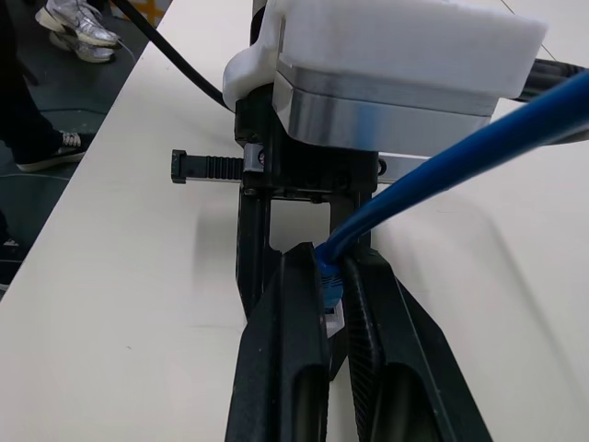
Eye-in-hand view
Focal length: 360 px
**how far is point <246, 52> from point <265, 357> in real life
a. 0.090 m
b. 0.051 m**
a

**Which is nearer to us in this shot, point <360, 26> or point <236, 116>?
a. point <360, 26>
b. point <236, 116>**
a

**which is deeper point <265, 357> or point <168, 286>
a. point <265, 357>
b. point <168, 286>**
b

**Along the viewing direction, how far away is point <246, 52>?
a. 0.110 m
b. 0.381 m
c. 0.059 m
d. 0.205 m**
a

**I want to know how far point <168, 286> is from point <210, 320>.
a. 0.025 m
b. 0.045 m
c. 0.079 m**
a

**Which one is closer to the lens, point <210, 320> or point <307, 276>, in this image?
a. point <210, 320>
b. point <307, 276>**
b

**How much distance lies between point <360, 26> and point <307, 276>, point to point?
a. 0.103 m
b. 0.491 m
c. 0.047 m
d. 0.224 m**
c

